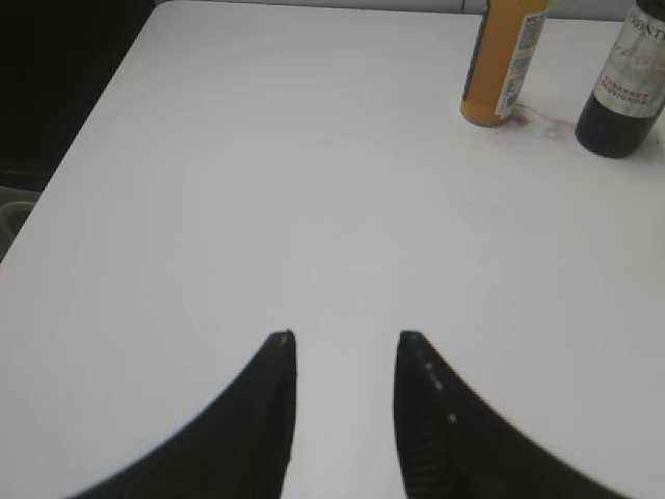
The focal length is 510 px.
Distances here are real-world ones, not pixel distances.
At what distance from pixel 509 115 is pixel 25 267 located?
1.510ft

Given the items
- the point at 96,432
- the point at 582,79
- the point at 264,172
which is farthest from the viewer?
the point at 582,79

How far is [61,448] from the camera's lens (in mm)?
321

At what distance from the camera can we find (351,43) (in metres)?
0.61

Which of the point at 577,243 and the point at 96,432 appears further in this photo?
the point at 577,243

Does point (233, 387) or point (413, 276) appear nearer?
point (233, 387)

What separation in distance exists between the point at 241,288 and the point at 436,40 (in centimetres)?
40.6

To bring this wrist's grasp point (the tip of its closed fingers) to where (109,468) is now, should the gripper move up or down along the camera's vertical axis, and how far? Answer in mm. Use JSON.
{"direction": "down", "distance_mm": 110}

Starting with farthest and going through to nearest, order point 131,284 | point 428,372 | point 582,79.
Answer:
1. point 582,79
2. point 131,284
3. point 428,372

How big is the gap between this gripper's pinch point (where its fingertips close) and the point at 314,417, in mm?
230

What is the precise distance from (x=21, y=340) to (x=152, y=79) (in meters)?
0.32

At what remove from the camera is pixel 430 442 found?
0.08 metres

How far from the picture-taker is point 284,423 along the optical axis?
10.0cm

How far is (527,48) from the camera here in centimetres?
44.3

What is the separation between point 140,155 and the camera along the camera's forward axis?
0.49 m

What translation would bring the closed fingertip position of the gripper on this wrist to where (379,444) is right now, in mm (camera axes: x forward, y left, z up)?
(202, -26, -99)

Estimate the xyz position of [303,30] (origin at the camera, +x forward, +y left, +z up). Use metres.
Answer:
(0.634, 0.039, 0.252)

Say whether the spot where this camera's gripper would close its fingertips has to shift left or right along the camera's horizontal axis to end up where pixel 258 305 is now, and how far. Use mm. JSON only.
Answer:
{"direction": "left", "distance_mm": 61}

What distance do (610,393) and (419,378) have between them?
30.9cm

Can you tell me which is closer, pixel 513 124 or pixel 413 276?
pixel 413 276

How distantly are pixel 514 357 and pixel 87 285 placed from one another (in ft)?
1.06

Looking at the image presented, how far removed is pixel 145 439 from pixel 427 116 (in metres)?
0.39

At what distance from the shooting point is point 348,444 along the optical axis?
0.32m

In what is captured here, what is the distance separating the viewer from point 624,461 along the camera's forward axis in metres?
0.32

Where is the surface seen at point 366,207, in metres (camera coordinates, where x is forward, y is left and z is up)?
(0.449, -0.027, 0.024)

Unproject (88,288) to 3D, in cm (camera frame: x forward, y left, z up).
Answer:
(39.7, 19.1, -4.1)

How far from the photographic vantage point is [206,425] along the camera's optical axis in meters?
0.08
